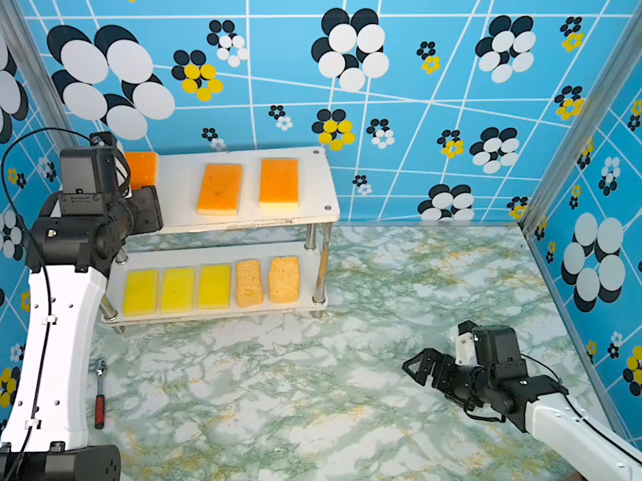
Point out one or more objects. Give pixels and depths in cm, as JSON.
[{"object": "red handled wrench", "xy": [99, 399], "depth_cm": 90.5}]
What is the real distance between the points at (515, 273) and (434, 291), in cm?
22.2
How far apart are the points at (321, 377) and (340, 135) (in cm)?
56.9
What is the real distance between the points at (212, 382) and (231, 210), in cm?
39.8
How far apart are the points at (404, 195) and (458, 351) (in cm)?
53.1
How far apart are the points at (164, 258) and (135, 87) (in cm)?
38.9
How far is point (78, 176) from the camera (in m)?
0.498
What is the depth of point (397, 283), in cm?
110.4
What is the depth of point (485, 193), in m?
1.188
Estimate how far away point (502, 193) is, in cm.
117.8
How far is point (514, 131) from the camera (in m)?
1.044
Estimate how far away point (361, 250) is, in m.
1.172
